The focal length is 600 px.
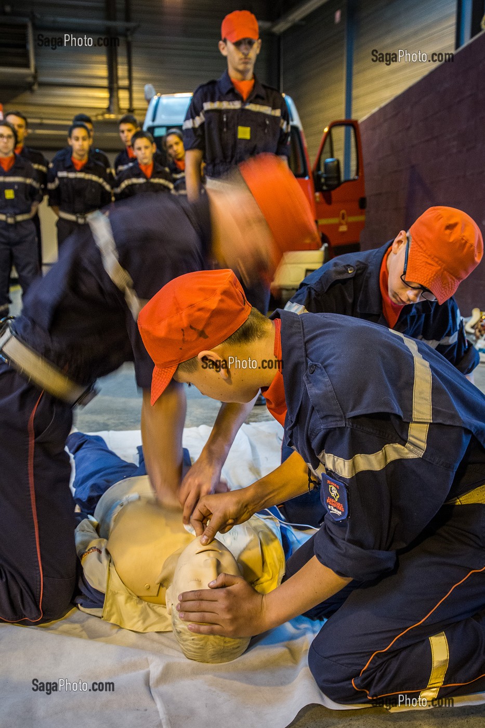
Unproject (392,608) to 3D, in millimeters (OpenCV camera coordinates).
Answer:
(388, 630, 1553)

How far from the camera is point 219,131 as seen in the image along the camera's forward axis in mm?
4250

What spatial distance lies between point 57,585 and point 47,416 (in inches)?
21.1

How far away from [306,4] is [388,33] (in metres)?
2.54

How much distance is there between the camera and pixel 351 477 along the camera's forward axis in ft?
4.22

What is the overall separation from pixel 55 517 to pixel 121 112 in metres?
12.5

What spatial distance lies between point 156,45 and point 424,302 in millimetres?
12671

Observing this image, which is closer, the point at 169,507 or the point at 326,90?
the point at 169,507

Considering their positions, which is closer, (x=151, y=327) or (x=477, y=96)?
(x=151, y=327)

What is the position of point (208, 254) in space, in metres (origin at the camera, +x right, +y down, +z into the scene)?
(-0.10, -0.31, 1.72)

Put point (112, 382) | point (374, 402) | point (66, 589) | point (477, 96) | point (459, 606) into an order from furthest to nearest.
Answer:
point (477, 96) → point (112, 382) → point (66, 589) → point (459, 606) → point (374, 402)

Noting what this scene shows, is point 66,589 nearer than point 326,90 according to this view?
Yes

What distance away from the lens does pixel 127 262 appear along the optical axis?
1617mm

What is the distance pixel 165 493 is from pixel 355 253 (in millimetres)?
1175

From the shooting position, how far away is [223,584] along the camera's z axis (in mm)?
1610

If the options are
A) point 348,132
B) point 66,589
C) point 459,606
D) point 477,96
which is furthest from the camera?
point 348,132

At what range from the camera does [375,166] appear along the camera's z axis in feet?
29.2

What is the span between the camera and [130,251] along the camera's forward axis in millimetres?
1608

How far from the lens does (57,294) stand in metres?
1.66

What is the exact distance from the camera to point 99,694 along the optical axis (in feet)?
5.24

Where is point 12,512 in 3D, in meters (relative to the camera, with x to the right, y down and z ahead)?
(-0.69, 0.45, 1.80)

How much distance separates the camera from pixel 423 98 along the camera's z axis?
696 cm

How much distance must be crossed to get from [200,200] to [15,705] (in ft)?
4.67
